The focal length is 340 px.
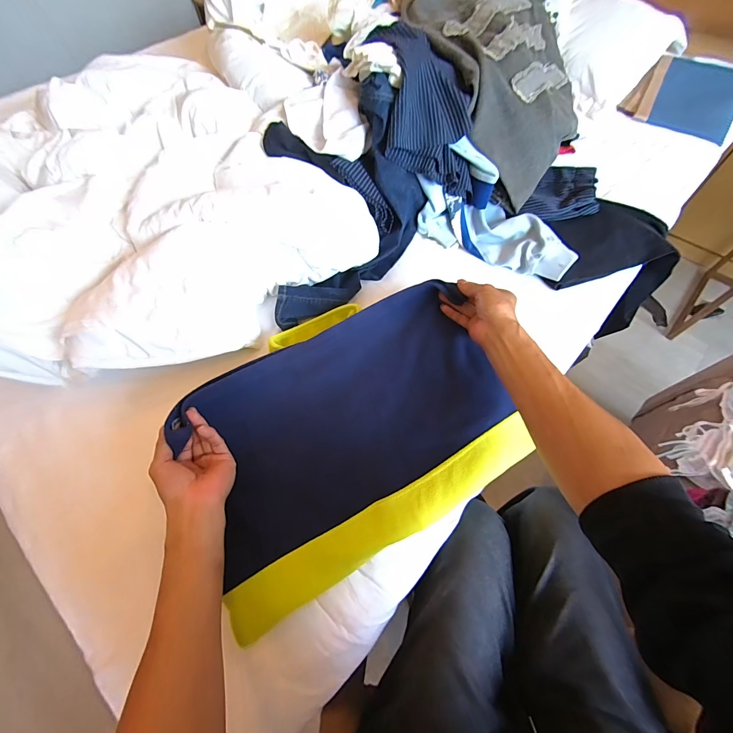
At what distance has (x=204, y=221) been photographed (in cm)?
57.8

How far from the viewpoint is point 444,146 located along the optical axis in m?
0.641

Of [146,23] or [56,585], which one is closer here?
[56,585]

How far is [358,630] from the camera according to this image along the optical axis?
435 mm

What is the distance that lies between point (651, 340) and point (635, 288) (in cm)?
58.8

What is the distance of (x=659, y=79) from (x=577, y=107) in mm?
260

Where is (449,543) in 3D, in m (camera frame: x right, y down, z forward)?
(0.118, 0.251, 0.478)

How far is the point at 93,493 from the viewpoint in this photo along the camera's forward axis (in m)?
0.499

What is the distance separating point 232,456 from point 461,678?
1.263ft

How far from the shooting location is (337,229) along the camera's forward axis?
0.616 m

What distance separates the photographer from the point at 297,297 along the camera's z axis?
0.623 m

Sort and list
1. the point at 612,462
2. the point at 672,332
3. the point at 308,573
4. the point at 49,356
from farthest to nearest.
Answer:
1. the point at 672,332
2. the point at 49,356
3. the point at 308,573
4. the point at 612,462

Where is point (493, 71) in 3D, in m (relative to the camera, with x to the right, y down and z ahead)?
(0.240, -0.557, 0.637)

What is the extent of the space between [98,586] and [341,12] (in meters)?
1.123

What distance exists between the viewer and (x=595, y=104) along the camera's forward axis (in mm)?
958

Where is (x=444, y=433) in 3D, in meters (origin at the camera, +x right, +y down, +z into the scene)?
(0.111, 0.095, 0.478)

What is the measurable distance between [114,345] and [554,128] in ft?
2.894

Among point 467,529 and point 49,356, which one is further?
point 49,356

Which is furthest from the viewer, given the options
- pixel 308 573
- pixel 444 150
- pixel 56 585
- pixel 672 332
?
pixel 672 332

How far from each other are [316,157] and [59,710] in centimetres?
156.8

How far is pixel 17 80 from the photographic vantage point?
1526 millimetres

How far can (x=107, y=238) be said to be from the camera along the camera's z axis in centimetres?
63.3

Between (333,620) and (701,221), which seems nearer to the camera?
(333,620)
